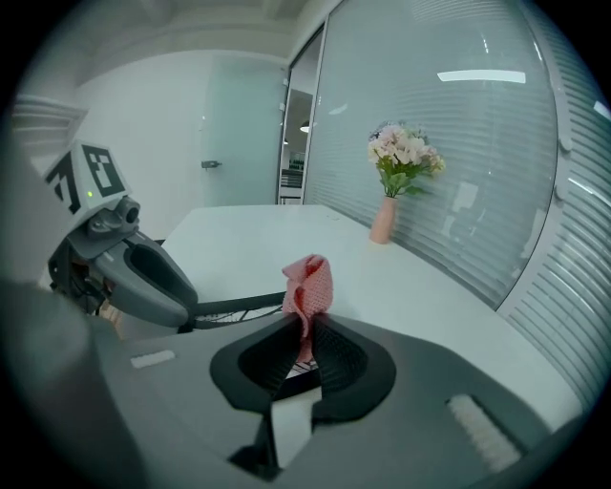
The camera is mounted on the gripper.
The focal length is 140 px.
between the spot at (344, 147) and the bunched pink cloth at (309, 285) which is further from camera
the spot at (344, 147)
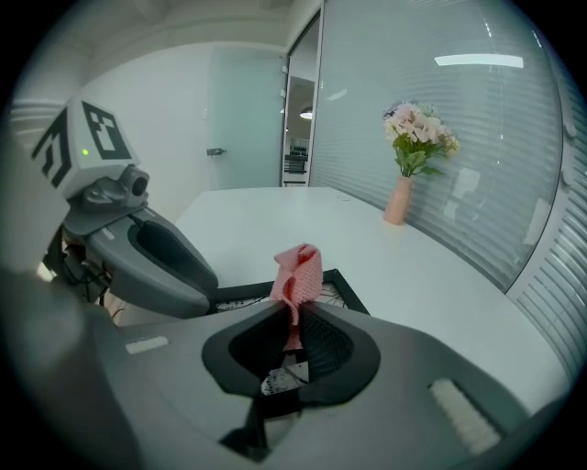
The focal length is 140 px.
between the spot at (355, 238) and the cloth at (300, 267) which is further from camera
the spot at (355, 238)
